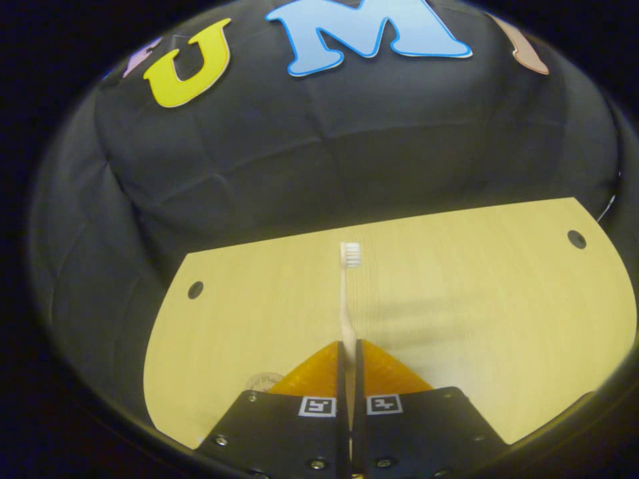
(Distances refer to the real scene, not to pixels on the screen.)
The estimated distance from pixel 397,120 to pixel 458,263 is 32.2 cm.
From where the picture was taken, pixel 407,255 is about 34.2 cm away.
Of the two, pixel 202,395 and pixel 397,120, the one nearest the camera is pixel 202,395.
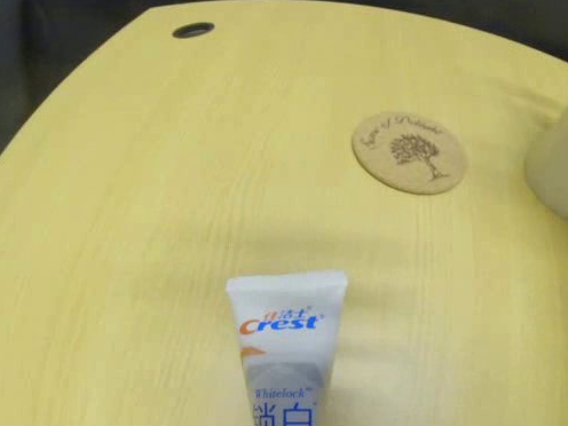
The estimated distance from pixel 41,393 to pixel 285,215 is 23.1 cm.
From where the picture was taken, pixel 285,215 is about 26.3 cm away.
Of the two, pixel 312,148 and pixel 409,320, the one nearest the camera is pixel 409,320.
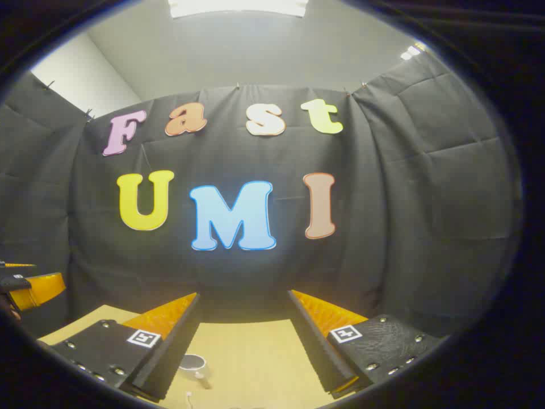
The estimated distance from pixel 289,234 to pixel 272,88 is 75.7 cm.
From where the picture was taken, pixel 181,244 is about 69.4 cm away.
